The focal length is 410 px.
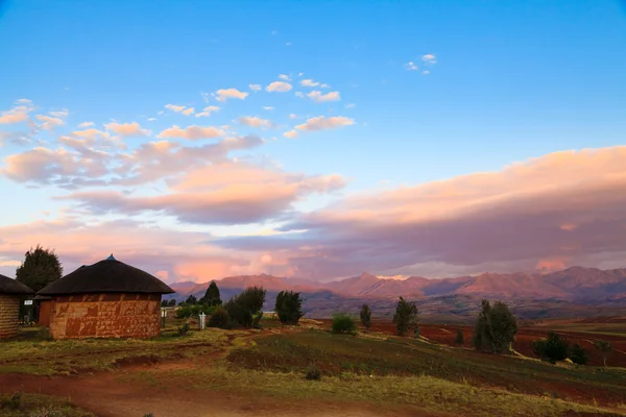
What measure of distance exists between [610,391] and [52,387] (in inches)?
1017

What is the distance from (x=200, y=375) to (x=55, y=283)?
16084mm

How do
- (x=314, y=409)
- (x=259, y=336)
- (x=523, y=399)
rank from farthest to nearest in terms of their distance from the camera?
(x=259, y=336)
(x=523, y=399)
(x=314, y=409)

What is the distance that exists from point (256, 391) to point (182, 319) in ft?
112

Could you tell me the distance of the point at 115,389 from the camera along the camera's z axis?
44.8ft

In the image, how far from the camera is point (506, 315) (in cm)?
3681

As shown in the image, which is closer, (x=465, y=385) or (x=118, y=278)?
(x=465, y=385)

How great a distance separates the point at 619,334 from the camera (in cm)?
7788

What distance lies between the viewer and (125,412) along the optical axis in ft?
35.7

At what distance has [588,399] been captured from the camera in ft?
62.4

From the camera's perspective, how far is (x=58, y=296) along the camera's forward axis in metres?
25.2

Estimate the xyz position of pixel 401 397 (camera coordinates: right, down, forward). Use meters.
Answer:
(3.00, 6.43, 14.04)

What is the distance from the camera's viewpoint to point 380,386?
15820mm

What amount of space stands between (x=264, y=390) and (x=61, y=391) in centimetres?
626

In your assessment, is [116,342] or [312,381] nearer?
[312,381]

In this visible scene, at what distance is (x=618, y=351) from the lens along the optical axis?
5303 centimetres

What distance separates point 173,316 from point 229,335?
81.7 ft

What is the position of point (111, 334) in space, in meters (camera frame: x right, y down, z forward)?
(-12.11, 7.54, 24.78)

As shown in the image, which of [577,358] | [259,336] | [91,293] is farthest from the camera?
[577,358]

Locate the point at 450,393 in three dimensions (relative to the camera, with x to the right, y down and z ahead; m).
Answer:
(4.99, 6.74, 15.04)

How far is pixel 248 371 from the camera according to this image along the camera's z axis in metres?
17.4

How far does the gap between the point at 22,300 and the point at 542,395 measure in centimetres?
4660

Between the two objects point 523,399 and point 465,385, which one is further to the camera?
point 465,385
